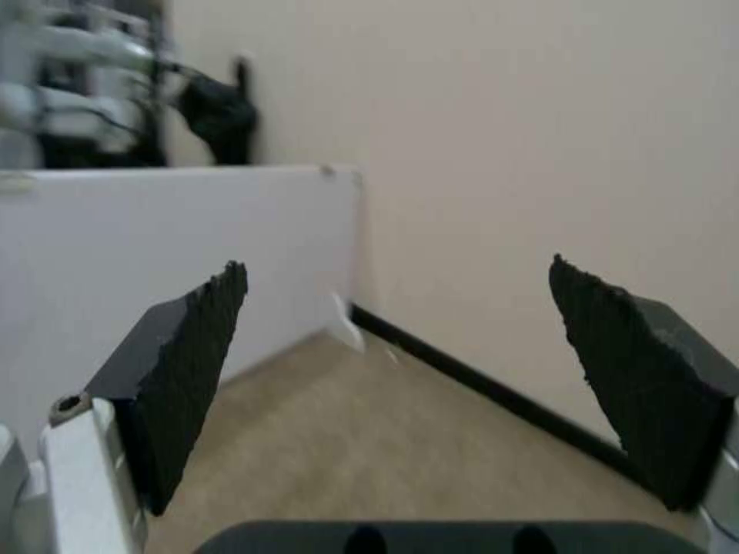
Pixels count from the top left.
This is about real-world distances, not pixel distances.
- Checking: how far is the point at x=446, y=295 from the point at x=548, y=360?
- It comes to 30.2 centimeters.
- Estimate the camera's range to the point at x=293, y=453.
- I'd estimate 81.5 centimeters.
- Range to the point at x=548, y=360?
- Depth: 97.8 centimeters.
